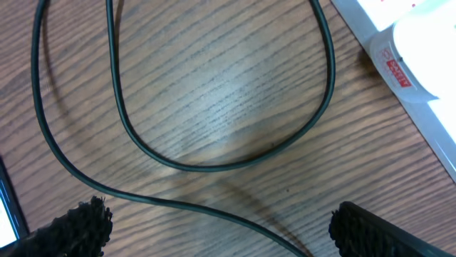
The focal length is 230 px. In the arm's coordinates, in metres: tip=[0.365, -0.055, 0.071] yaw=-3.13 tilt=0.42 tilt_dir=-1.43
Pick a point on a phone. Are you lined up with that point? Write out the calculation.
Phone: at (13, 224)
Where the gripper would land: (232, 172)
Offset right in the image ≈ -0.172 m
Offset up in the image ≈ -0.044 m
Image right, in the arm's axes = (cos(yaw), sin(yaw)) = (cos(-3.13), sin(-3.13)) = (-1.000, -0.012)
Image up, in the arm's axes = (-sin(yaw), cos(yaw)) = (0.012, -1.000)
Move = offset right × image right + offset up × image up = -0.172 × (-1.000, -0.012) + (-0.044) × (0.012, -1.000) = (0.171, 0.046) m
New position = tip + move = (0.365, -0.055) + (0.171, 0.046) = (0.536, -0.009) m
Length of the move = √(0.171² + 0.046²) = 0.177 m
Lined up (within 0.02 m)? 0.177 ≥ 0.02, so no
